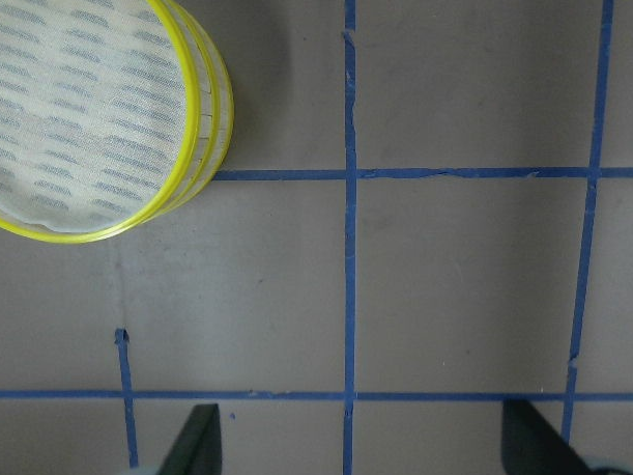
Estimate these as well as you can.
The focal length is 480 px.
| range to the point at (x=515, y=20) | 0.442 m |
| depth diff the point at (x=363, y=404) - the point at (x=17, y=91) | 0.138 m |
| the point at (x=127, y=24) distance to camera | 0.375 m |
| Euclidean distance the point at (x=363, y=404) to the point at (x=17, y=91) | 0.439 m |
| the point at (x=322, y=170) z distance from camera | 0.478 m |
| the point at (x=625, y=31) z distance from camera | 0.439 m |
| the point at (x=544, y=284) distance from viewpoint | 0.490 m |
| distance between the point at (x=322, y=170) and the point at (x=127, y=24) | 0.208 m |
